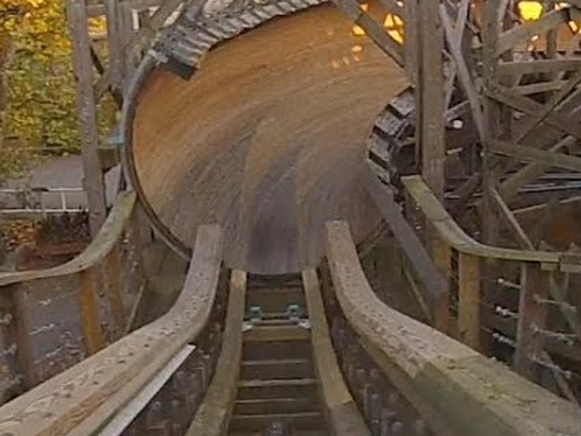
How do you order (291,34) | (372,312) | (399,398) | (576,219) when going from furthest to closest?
(291,34) → (576,219) → (372,312) → (399,398)

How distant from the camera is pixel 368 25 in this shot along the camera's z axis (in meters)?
9.50

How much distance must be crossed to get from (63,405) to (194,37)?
7.07m

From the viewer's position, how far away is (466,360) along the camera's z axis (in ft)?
15.1

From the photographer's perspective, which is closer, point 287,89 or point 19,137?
point 287,89

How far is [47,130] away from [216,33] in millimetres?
10132

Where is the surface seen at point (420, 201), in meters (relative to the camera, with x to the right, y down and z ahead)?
(0.85, -0.10, 7.67)

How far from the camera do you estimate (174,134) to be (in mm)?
13158

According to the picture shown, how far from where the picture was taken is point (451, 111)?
1216 cm

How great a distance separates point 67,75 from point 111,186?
1051cm

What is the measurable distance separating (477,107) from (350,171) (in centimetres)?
434

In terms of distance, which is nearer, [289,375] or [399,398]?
[399,398]

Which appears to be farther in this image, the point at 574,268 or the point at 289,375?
the point at 289,375

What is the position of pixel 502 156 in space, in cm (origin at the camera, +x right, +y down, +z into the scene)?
(217, -62, 1202)

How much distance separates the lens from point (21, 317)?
512 centimetres

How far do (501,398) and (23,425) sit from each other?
1.55 m

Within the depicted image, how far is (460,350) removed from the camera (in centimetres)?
487

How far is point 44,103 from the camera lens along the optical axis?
20619 millimetres

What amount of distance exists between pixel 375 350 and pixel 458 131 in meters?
7.04

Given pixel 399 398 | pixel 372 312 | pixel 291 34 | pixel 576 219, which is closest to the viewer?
pixel 399 398

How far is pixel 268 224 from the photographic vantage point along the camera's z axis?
41.9 ft

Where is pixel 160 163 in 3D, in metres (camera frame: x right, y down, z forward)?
(-1.39, -0.58, 12.33)

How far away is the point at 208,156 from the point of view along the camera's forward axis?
1425 centimetres
